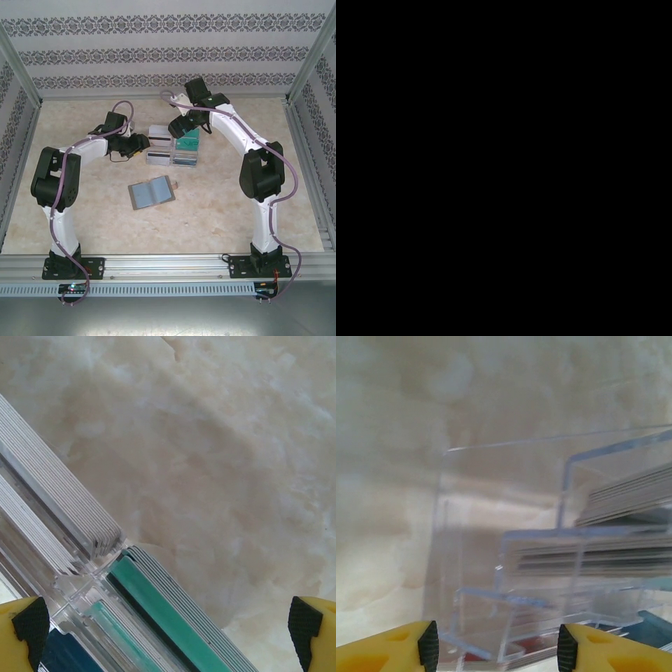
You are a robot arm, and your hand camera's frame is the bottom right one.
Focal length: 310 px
So if I just push forward from here, do I pass within 4.1 centimetres of the tray at pixel x=485, y=491? Return a boolean.
Answer: True
How far is it, along the gripper's heading, from the fingertips to the tray at pixel x=485, y=491?
Answer: Roughly 7.5 centimetres.
